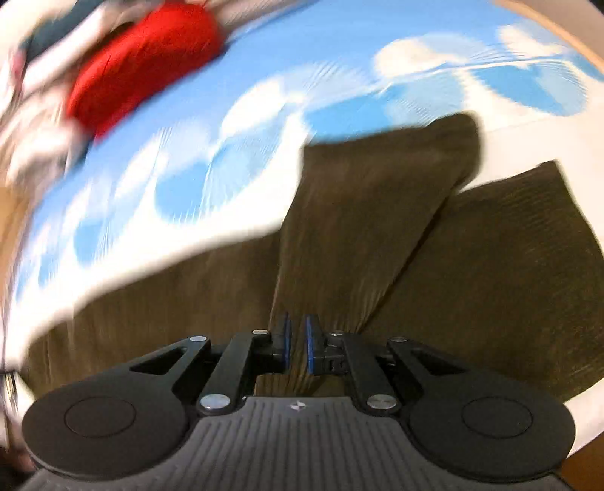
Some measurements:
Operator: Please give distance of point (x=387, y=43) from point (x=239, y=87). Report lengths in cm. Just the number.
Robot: 33.4
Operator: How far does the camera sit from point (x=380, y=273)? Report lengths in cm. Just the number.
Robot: 26.3
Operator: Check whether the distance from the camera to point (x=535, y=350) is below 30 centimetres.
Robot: yes
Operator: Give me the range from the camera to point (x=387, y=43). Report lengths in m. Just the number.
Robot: 0.437
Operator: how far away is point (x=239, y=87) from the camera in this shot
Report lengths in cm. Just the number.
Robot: 54.3
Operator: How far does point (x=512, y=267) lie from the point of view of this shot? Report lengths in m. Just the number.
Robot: 0.219
